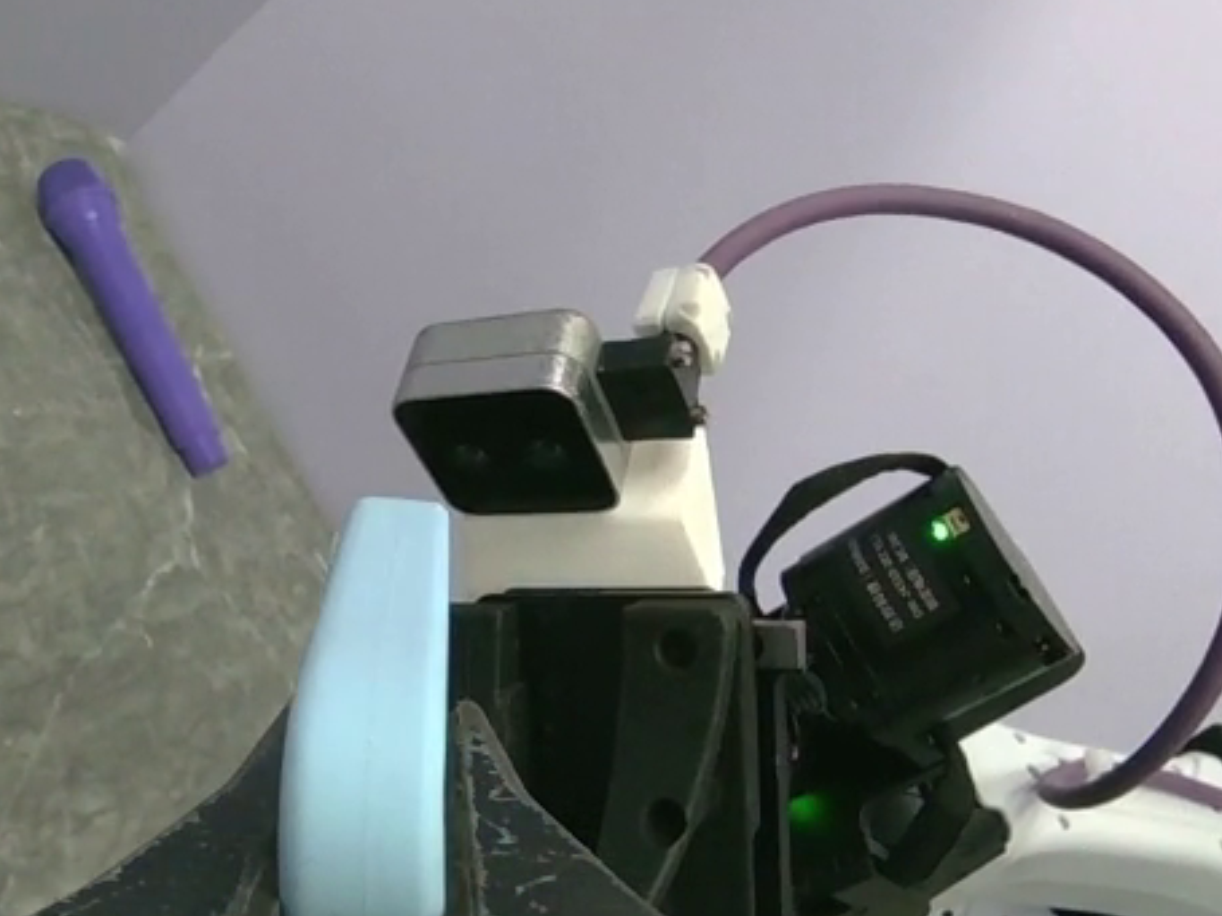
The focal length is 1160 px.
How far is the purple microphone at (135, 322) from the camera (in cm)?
78.6
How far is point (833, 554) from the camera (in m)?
0.297
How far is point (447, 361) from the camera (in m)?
0.239
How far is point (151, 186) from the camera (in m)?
0.969
